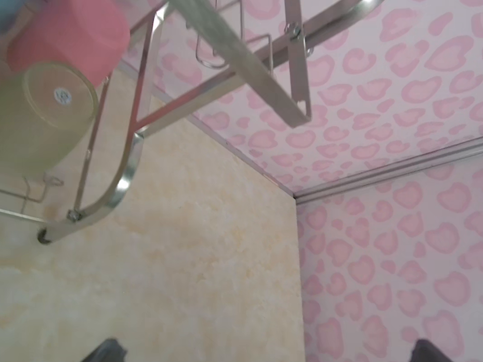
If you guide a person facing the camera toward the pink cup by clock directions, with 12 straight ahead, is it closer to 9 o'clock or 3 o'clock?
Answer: 3 o'clock
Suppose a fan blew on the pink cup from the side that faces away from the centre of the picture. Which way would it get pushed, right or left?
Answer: Right
